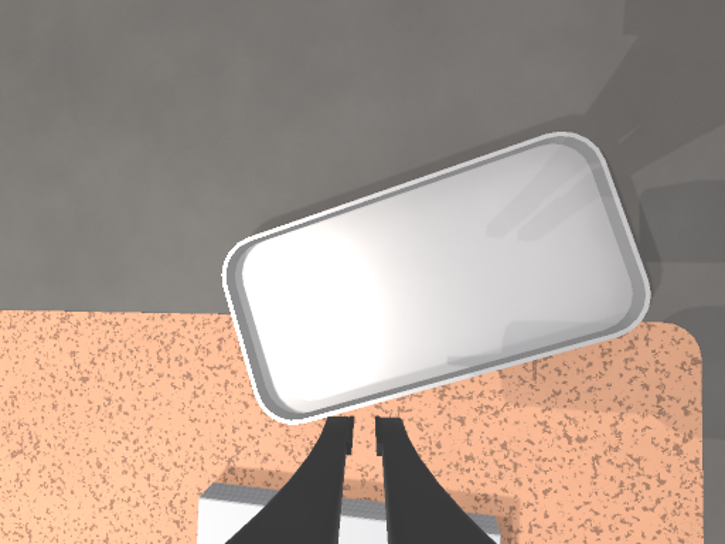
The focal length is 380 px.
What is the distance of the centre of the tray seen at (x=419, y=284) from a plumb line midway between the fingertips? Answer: About 5 cm.
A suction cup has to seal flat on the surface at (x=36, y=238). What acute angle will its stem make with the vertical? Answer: About 0°.
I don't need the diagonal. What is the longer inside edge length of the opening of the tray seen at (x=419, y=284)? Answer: About 19 cm.
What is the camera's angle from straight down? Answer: About 8°.
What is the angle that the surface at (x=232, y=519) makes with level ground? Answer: About 0°.
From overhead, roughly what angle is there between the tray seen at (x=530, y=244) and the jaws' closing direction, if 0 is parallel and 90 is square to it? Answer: About 18°.
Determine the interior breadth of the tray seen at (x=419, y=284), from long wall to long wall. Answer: About 9 cm.
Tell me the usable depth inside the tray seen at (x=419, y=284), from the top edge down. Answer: About 1 cm.
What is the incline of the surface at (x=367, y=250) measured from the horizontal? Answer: About 0°.
